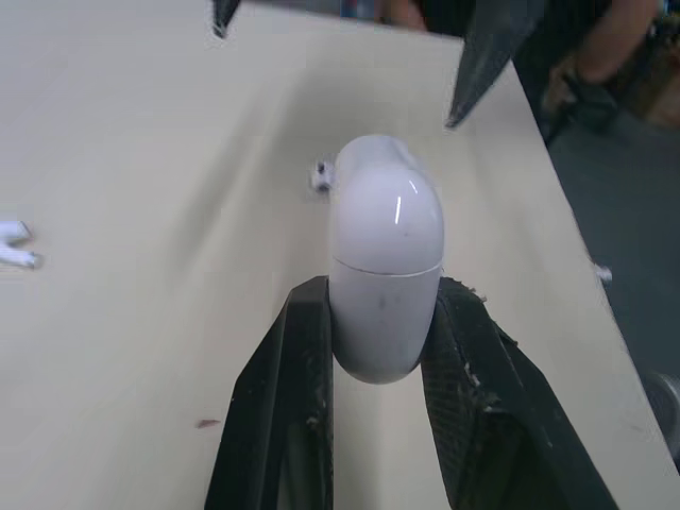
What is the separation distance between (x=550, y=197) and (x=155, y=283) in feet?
0.785

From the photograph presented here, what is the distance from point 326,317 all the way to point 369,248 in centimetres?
1.5

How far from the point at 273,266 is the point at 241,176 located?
2.85 inches

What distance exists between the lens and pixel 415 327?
73 millimetres

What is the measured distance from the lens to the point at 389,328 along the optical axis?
0.236 feet

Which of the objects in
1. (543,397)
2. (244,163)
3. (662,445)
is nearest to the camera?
(543,397)

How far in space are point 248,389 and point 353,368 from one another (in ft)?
0.071

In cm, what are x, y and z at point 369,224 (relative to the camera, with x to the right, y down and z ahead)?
(0.5, -0.5, 6.7)

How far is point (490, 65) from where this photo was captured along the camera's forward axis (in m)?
0.102

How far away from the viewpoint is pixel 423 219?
0.222ft

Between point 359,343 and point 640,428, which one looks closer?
point 359,343

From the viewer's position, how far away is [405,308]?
7.0 centimetres

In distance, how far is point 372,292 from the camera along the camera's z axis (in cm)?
7.0

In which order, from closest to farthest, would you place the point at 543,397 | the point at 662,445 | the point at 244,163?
1. the point at 543,397
2. the point at 662,445
3. the point at 244,163

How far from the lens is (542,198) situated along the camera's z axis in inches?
10.56

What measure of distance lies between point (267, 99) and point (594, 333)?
0.847ft

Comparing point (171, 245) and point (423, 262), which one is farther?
point (171, 245)

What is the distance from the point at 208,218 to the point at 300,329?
15.6 cm

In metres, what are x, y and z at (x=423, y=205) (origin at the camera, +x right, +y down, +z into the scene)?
(0.013, -0.008, 0.068)

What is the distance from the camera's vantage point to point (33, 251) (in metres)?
0.180

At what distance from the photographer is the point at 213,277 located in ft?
0.598

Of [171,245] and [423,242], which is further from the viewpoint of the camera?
[171,245]

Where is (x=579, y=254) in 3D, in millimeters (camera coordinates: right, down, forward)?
(133, -2, 231)
